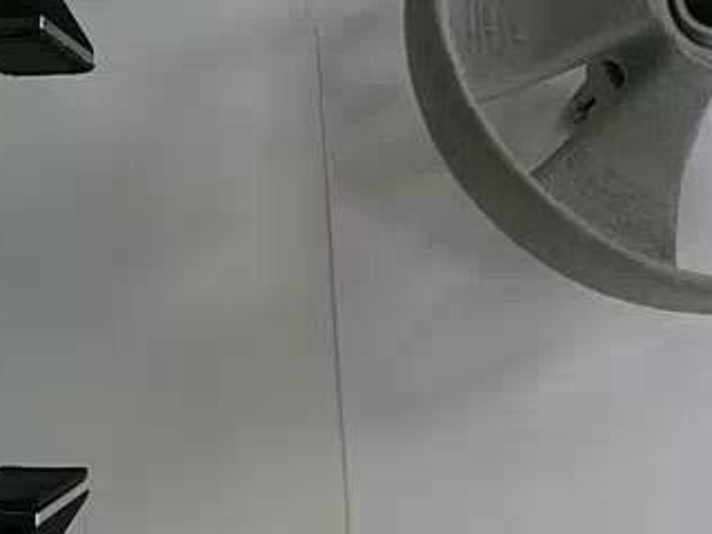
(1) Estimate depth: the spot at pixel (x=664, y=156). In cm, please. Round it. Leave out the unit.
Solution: 23
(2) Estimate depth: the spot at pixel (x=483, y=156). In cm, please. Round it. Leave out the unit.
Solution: 21
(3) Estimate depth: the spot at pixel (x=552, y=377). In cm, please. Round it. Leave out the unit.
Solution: 32
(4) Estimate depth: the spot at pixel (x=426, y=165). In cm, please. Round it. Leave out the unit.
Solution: 34
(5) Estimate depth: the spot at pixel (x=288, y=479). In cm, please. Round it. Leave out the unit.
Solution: 31
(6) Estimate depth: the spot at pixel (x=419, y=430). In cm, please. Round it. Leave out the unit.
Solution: 31
